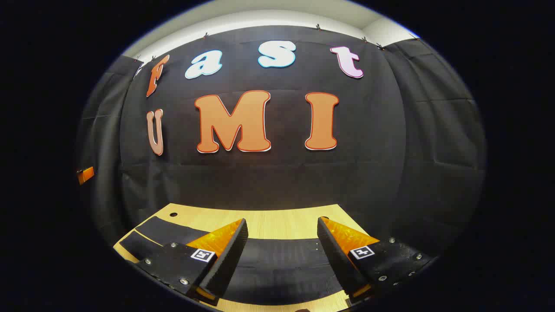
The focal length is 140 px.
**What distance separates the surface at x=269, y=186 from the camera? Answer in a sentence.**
Looking through the camera, the surface at x=269, y=186 is about 61 cm away.

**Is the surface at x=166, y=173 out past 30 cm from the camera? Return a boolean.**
true

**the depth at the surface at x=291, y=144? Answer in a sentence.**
Along the camera's viewing axis, the surface at x=291, y=144 is 58 cm out.

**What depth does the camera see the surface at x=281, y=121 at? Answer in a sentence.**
The distance from the camera to the surface at x=281, y=121 is 56 cm.

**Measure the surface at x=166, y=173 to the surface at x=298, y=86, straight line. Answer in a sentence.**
The distance of the surface at x=166, y=173 from the surface at x=298, y=86 is about 82 cm.

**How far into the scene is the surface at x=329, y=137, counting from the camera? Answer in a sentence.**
The surface at x=329, y=137 appears at a camera distance of 58 cm.

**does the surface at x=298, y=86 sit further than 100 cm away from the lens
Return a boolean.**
false

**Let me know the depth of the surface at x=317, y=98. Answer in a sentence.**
The surface at x=317, y=98 sits 55 cm from the camera.

